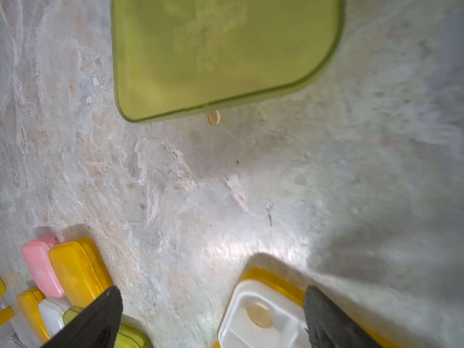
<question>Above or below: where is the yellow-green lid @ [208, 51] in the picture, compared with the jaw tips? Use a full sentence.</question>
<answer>In the picture, the yellow-green lid @ [208, 51] is above the jaw tips.</answer>
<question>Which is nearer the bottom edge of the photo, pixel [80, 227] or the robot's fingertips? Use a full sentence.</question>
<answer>The robot's fingertips are closer to the bottom edge than pixel [80, 227].</answer>
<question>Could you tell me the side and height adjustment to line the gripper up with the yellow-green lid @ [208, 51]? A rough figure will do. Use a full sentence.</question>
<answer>The alignment correction needed for the yellow-green lid @ [208, 51] in the gripper's frame is 1 millimeter to the left and 97 millimeters up.</answer>
